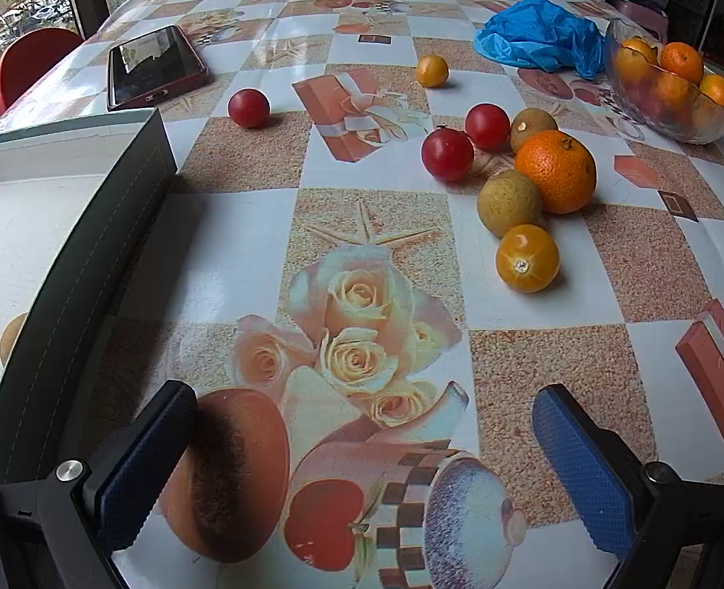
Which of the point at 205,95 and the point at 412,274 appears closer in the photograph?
the point at 412,274

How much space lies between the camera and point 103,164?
173 millimetres

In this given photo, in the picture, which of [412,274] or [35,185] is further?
[35,185]

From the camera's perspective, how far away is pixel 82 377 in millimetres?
116

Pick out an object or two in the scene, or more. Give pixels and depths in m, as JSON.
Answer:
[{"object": "small round yellow-orange fruit", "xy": [527, 259], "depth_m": 0.127}]

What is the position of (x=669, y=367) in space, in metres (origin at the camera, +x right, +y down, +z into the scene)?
(0.117, 0.030, 0.118)

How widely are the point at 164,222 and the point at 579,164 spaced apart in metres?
0.18

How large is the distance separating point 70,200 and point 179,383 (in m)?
0.14

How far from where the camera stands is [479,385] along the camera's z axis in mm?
120

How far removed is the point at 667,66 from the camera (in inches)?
8.10

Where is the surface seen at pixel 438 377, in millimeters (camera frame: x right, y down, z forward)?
(24, 26, 122)

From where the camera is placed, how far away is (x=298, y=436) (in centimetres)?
11.1

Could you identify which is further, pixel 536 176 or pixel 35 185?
pixel 35 185

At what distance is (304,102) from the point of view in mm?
211

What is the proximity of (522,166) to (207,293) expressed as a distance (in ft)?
0.44

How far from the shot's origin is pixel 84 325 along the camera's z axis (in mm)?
121

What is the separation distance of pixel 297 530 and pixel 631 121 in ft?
1.01

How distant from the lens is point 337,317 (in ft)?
0.44
